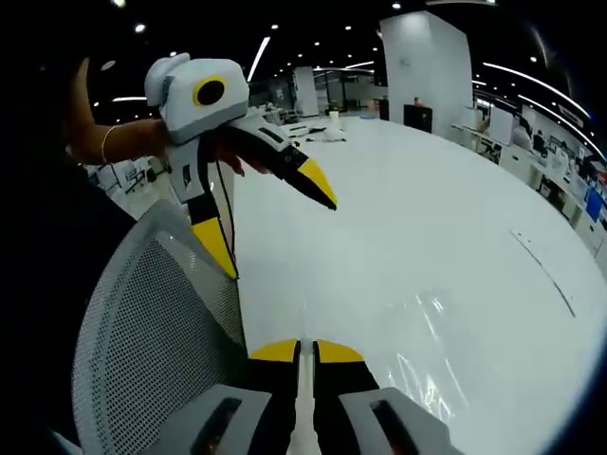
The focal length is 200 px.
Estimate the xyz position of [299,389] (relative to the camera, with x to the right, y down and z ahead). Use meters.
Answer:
(-0.005, 0.154, 0.173)

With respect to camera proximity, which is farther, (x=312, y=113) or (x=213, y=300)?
(x=312, y=113)

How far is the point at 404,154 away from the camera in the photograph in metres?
0.635

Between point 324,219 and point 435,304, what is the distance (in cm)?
24.9

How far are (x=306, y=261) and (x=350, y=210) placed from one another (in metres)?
0.155

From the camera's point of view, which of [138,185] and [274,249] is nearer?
[274,249]

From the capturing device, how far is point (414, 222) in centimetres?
34.5

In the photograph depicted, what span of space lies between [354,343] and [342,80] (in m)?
6.736

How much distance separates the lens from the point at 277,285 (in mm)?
280

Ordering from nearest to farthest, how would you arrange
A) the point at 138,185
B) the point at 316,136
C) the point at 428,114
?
the point at 316,136 → the point at 428,114 → the point at 138,185

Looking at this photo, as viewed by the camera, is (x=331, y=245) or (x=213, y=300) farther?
(x=331, y=245)

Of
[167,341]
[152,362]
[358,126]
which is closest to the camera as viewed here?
[152,362]

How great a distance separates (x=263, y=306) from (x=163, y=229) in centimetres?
18.3

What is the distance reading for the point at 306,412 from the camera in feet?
0.497

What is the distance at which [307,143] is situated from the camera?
84.1 centimetres

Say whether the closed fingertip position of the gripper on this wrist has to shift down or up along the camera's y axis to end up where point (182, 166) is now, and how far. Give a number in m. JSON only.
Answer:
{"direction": "up", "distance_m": 0.122}

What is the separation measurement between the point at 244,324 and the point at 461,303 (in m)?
0.300

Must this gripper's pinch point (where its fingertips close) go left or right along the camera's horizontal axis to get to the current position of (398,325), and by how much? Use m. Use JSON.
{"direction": "right", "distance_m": 0.103}

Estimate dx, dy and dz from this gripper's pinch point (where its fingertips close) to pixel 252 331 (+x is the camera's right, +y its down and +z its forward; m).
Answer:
(-0.076, 0.054, 0.103)

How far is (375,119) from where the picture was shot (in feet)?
4.478

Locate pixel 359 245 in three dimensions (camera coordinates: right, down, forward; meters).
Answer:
(0.091, 0.001, 0.320)

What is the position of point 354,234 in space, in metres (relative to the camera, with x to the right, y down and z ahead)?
(0.086, -0.017, 0.340)

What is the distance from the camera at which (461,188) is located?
1.415 feet

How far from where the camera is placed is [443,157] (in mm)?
619

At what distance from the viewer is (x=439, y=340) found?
18.2 centimetres

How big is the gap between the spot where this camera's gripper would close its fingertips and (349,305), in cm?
12.6

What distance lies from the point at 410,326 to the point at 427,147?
881 millimetres
